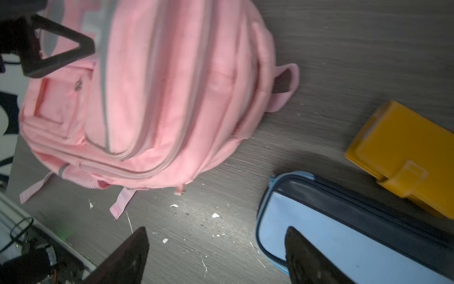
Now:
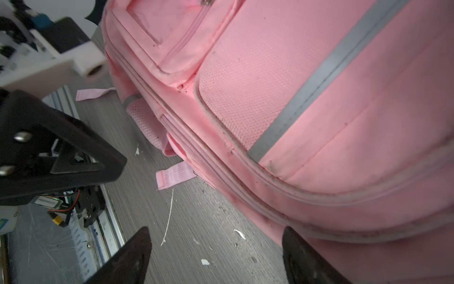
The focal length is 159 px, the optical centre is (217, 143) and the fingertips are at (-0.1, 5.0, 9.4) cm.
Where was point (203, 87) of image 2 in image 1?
[89, 134]
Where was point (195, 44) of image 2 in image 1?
[80, 113]
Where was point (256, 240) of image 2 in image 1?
[183, 201]
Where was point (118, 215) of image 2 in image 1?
[96, 262]
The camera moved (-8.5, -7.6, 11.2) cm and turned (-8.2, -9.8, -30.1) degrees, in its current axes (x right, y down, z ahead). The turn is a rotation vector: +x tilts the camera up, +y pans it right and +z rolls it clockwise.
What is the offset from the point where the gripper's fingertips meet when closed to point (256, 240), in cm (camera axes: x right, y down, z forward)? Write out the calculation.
Match in image 1: (183, 201)
Lens distortion: small
Corrected for the turn = (183, 201) rotated by (8.2, 9.8, 30.1) degrees = (193, 160)
Shift in y = 160 - 240 = -80 px
Pixels from centre = 160 - 143 = 17 px
Depth = (focal length * move down - pixels from centre * move ahead) / shift = (159 * (-7.6) - 17 * 11.2) / (-80) = (-1208.4 - 190.4) / (-80) = -1398.8 / (-80) = 17.5 cm
Right of the camera ≈ 4.3 cm
Down from the camera ≈ 10.0 cm
Offset = (right, down, depth) - fingertips = (4.3, 10.0, 17.5) - (-0.1, 5.0, 9.4) = (4.4, 5.0, 8.1) cm
Between the fingers? no
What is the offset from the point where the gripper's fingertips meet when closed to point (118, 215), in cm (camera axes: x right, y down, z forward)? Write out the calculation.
Match in image 1: (96, 262)
Lens distortion: small
Corrected for the turn = (96, 262) rotated by (8.2, 9.8, 30.1) degrees = (110, 164)
Shift in y = 164 - 215 = -51 px
Pixels from centre = 164 - 143 = 21 px
Depth = (focal length * move down - pixels from centre * move ahead) / shift = (159 * (-7.6) - 21 * 11.2) / (-51) = (-1208.4 - 235.2) / (-51) = -1443.6 / (-51) = 28.3 cm
Right of the camera ≈ -17.7 cm
Down from the camera ≈ 11.9 cm
Offset = (right, down, depth) - fingertips = (-17.7, 11.9, 28.3) - (-0.1, 5.0, 9.4) = (-17.6, 6.9, 18.9) cm
Between the fingers? no
